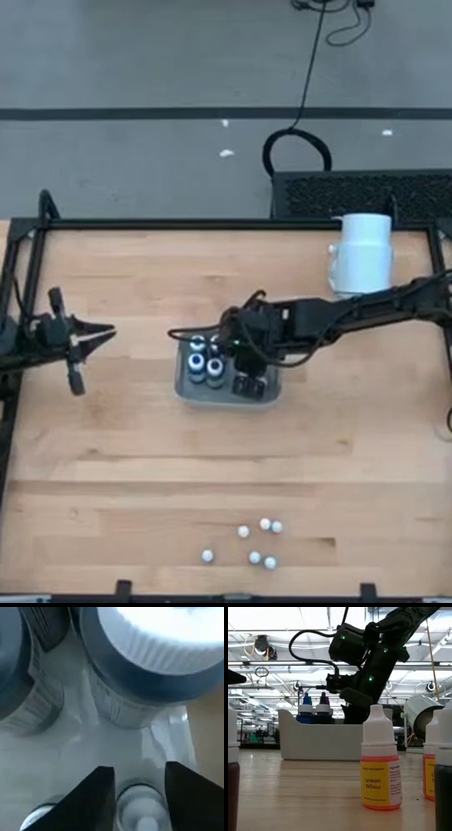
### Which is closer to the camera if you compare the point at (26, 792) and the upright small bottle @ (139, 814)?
The upright small bottle @ (139, 814)

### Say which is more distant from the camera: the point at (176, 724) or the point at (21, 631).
The point at (176, 724)

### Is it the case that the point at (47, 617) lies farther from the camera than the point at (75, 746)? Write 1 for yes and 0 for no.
0

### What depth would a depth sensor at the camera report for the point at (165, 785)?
4.2 in

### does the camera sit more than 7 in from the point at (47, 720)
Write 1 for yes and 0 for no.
0

